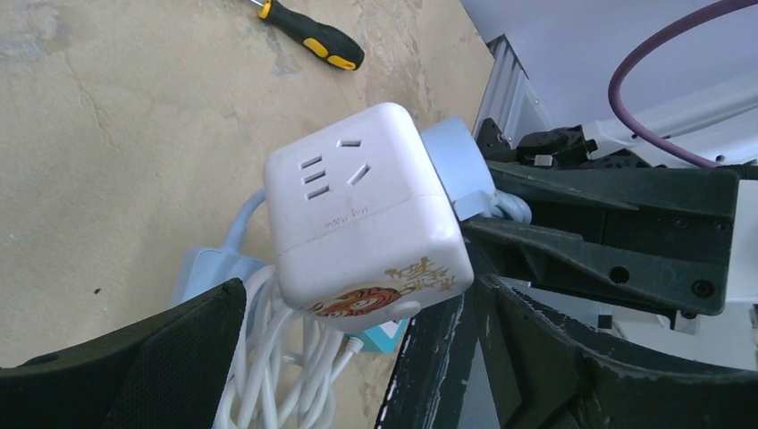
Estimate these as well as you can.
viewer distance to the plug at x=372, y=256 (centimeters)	12
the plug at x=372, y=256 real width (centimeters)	6
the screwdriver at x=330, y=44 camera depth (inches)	13
